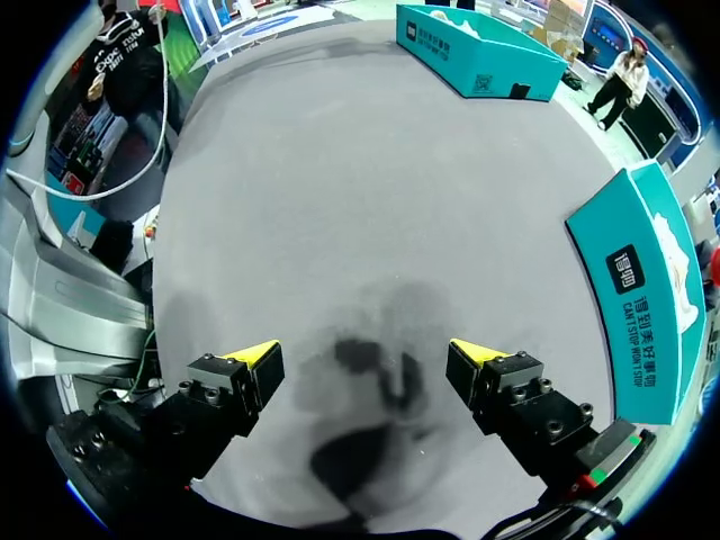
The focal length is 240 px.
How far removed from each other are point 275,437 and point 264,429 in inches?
0.57

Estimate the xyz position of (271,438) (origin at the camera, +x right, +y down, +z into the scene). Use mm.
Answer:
(-104, 200, 195)

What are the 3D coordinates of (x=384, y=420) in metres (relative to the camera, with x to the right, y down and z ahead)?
(0.019, 0.163, 0.201)

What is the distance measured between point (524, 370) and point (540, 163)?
1.283ft

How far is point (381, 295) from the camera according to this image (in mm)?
246

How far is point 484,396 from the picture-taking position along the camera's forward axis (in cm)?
7.2

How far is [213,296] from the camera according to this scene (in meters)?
0.255

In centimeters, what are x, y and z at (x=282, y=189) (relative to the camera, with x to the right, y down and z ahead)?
(-11.1, -9.4, 30.0)

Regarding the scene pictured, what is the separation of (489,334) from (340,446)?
7.84 inches

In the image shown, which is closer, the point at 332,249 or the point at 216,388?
the point at 216,388

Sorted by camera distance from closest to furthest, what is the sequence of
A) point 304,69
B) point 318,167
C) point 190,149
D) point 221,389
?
point 221,389 < point 318,167 < point 190,149 < point 304,69

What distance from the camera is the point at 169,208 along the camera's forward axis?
0.312 meters

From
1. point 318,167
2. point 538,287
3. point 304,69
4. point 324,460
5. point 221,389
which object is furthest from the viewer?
point 304,69

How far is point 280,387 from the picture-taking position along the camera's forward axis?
0.710ft

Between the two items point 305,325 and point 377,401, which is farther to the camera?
point 305,325

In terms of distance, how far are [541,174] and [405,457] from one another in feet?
1.429

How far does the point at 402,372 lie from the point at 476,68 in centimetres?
49.1

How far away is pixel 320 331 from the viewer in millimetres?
236

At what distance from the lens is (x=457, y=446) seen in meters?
0.182

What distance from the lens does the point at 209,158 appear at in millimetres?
342

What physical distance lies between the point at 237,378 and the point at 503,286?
0.266 meters

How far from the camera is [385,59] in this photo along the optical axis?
1.417ft
